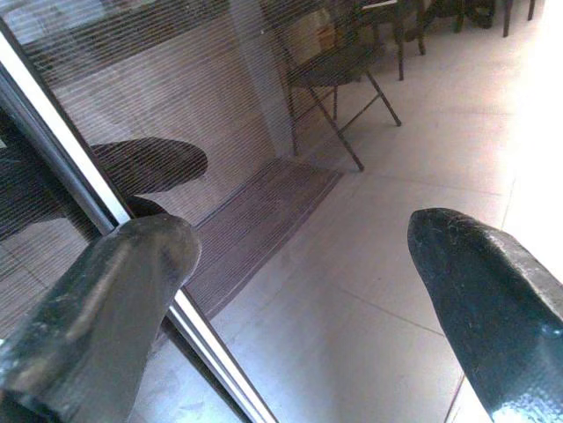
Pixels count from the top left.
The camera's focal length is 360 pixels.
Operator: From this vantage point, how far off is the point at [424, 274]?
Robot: 9.4 cm
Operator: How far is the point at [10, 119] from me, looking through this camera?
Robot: 8.1 cm
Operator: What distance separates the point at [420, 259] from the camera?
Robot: 9.4 cm
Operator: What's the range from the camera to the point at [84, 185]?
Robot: 9.2 cm
